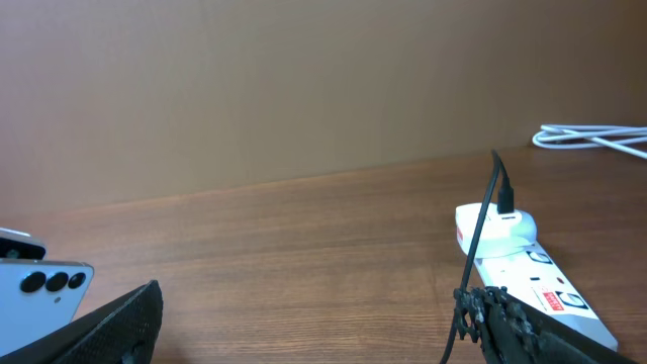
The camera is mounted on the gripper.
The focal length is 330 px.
Q: If this photo were rotated 90 degrees counterclockwise, would the phone at [43, 286] be below or above the small red marking at [551, 297]?
A: below
Q: Which sideways direction, right or left, would not bring the gripper nearer to the phone at [43, 286] as the camera sees it?
A: right
